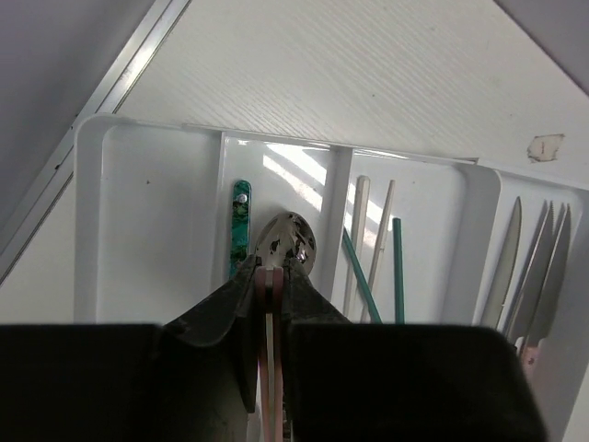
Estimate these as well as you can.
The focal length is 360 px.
Of the pair the spot at [287, 241] and the spot at [414, 273], the one farther out is the spot at [414, 273].
The range from the camera to the spot at [349, 197] is twenty-six centimetres.
The estimated depth of the spot at [537, 149] from the camera is twenty-eight centimetres.
The scene depth at the spot at [431, 259] is twenty-eight centimetres.
Seen from the camera, the spot at [109, 196] lies at a depth of twenty-four centimetres.
The spot at [502, 87] is at a depth of twenty-six centimetres.
As the crow flies, the spot at [287, 241] to the spot at [414, 273] is eleven centimetres.
Between the spot at [349, 197] and the spot at [109, 196], the distance is sixteen centimetres.
